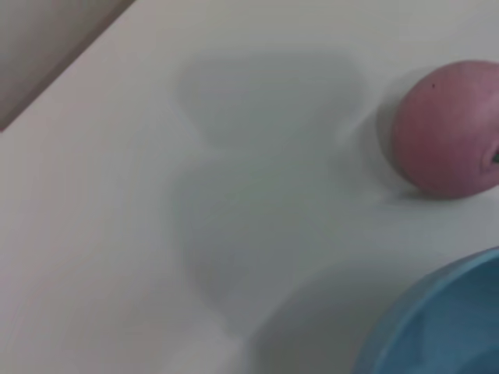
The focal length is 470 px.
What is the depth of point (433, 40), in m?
0.266
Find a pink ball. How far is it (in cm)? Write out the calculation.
Position in the image: (446, 128)
Opposite edges: (444, 66), (444, 198)
Apparent size = 198 - 66 = 132 px
Actual size ≈ 6.3 cm
Distance = focal length * actual size / apparent size = 470 * 6.3 / 132 = 22.4 cm
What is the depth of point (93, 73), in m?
0.295
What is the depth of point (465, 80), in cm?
21.6
